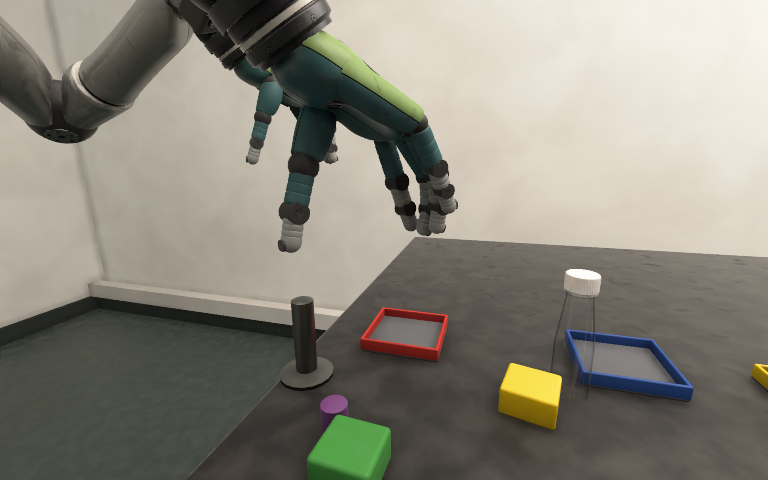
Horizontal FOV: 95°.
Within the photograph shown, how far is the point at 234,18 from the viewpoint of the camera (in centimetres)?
18.7

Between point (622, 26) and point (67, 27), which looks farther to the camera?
point (67, 27)

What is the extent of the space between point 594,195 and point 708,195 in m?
0.39

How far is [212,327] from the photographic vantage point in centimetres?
212.7

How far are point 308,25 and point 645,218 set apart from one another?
167.2 cm

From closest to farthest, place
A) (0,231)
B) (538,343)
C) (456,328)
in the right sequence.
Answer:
1. (538,343)
2. (456,328)
3. (0,231)

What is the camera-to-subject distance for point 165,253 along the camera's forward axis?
7.404 feet

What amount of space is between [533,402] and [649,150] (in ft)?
4.88

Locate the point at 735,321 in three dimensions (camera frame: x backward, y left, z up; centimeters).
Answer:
(-51.7, -51.2, -11.9)

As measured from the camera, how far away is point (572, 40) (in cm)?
138.2

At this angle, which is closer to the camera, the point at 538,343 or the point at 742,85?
the point at 538,343

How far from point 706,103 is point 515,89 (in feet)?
2.21

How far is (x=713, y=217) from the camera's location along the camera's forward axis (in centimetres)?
138.1

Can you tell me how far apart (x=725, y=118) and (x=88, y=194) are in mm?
3362

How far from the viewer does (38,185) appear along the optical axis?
2.08 m

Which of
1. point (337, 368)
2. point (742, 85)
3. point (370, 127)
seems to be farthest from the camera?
point (742, 85)

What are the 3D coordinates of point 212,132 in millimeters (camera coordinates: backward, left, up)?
(-1951, 942, 591)

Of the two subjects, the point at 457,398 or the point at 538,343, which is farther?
the point at 538,343

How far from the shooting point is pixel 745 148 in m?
1.30

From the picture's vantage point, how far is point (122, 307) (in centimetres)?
234.3

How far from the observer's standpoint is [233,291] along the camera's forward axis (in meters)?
2.17

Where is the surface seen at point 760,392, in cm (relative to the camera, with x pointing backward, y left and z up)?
(-36.5, -38.7, -15.7)

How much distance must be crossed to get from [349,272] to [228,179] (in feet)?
2.83
